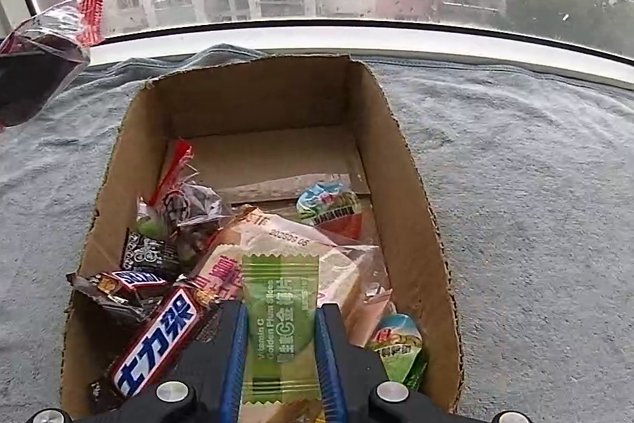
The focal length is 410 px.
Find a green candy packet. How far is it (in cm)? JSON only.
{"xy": [279, 293], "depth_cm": 12.3}
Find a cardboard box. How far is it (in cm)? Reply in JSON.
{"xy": [268, 127], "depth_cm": 32.0}
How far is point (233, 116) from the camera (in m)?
0.313
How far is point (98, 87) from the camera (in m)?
0.400
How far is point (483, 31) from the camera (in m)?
0.379
